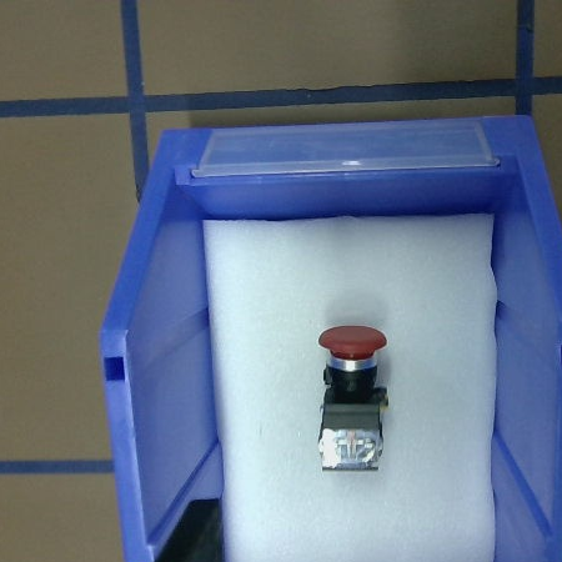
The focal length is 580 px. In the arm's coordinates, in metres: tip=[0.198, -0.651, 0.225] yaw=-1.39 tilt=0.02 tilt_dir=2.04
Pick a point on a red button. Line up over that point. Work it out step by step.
Red button: at (350, 342)
Where the gripper would land: (387, 358)
Gap right in the image ≈ -0.021 m
Gap up in the image ≈ 0.017 m
Image right, in the arm's axes = (cos(yaw), sin(yaw)) = (cos(-1.39), sin(-1.39)) = (0.180, -0.984)
Image up, in the arm's axes = (-sin(yaw), cos(yaw)) = (0.984, 0.180)
Move = gap right * image right + gap up * image up = -0.021 * (0.180, -0.984) + 0.017 * (0.984, 0.180) = (0.013, 0.024) m
Goal = tip + move = (0.198, -0.651) + (0.013, 0.024) = (0.211, -0.627) m
Distance to move = sqrt(0.013^2 + 0.024^2) = 0.027 m
Lined up before moving (within 0.02 m)? 0.027 >= 0.02, so no
